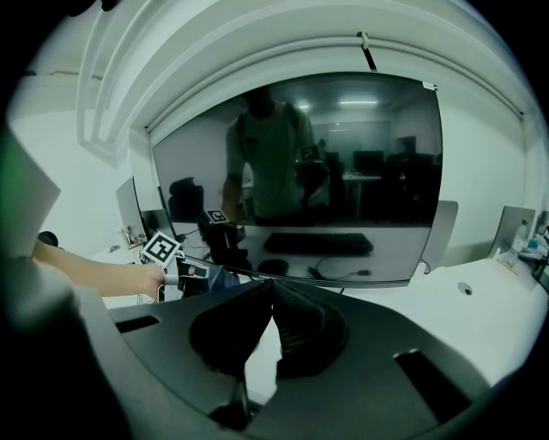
Query: Tell me how far into the scene the cloth seen at x=225, y=277 sits, measured from the camera. A rough figure will do.
Result: 11 in
Query: Distance of the cloth seen at x=225, y=277 relative to the monitor seen at x=343, y=171? A rough figure will do.
Result: 13 in
Query: Given the spot at pixel x=208, y=169 and the spot at pixel x=255, y=164, return the one closer to the camera.
Result: the spot at pixel x=255, y=164
Query: Estimate how far the spot at pixel x=236, y=281 lies from the spot at pixel x=255, y=164 in the physical scene. A rough figure will do.
Result: 11 in
Query: In terms of distance from the camera, by what margin does the spot at pixel x=282, y=263 exceed the spot at pixel x=287, y=132? A rough figure will do.
Result: 4 in
Query: How much depth separates the spot at pixel x=262, y=204 from the spot at pixel x=236, y=281? A rough figure will do.
Result: 3 in
Query: Please determine how far apart the spot at pixel x=371, y=286 and the spot at pixel x=208, y=169 are. A rough figure will do.
Result: 16 in
